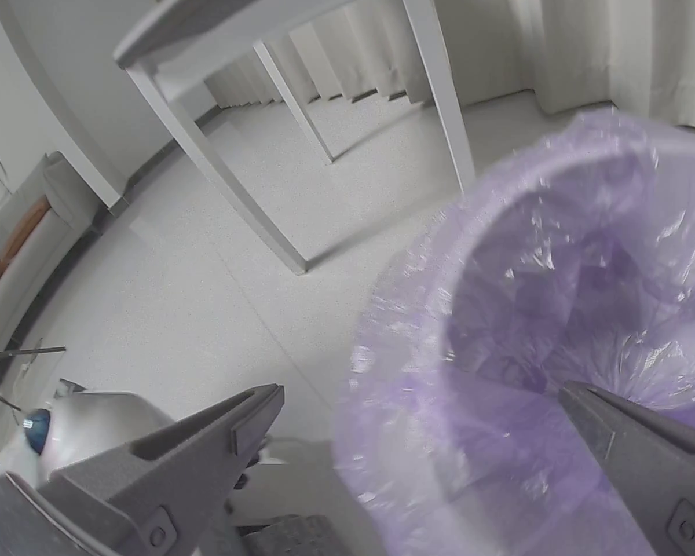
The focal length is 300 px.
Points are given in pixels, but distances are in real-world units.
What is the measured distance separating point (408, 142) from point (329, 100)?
27.65 inches

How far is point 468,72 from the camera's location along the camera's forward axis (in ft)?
1.87

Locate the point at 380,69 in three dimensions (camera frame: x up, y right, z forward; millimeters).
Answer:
(658, 80, 817)

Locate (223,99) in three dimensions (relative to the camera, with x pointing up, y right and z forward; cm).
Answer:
(150.7, -116.2, 235.5)

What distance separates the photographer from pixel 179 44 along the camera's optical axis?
0.26m

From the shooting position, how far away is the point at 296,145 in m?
1.01

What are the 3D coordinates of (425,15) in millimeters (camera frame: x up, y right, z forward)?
(255, 64, 220)

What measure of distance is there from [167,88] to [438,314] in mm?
403

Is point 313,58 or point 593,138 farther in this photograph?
point 313,58

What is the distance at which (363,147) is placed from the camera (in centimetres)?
76.4

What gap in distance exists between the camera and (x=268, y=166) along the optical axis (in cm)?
100.3

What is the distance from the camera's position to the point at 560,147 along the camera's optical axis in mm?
131

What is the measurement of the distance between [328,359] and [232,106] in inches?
108.99

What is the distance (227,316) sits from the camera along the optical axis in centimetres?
61.3

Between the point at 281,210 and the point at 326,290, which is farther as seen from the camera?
the point at 281,210

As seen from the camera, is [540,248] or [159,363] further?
[159,363]

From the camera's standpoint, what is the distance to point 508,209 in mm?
137

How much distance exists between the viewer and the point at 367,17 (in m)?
0.68

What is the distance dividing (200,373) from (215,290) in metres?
0.20

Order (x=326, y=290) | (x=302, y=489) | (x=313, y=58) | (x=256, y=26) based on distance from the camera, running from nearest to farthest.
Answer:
1. (x=256, y=26)
2. (x=302, y=489)
3. (x=326, y=290)
4. (x=313, y=58)

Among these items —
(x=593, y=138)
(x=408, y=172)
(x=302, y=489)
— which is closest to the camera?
(x=593, y=138)

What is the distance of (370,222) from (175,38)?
419 millimetres

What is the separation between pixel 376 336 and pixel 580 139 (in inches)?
6.27
